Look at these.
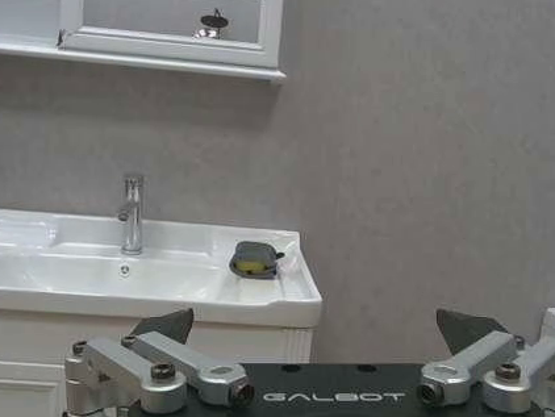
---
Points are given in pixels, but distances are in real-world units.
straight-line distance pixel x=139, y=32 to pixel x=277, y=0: 0.31 metres
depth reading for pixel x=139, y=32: 1.13 metres
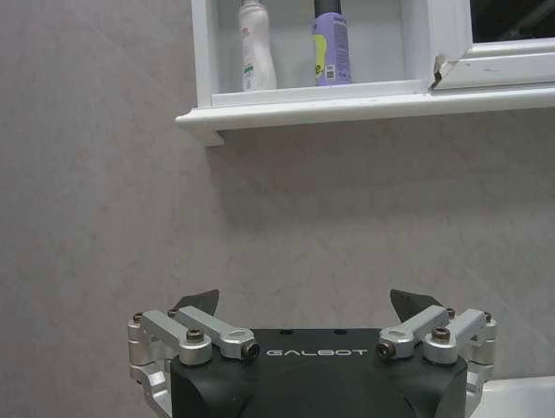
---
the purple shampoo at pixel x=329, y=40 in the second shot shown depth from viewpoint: 0.45 metres
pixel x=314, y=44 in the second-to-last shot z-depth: 1.25 metres
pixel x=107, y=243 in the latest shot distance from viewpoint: 0.55 metres
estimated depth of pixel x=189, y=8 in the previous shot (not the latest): 1.16 metres
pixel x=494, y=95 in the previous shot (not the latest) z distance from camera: 1.28 metres
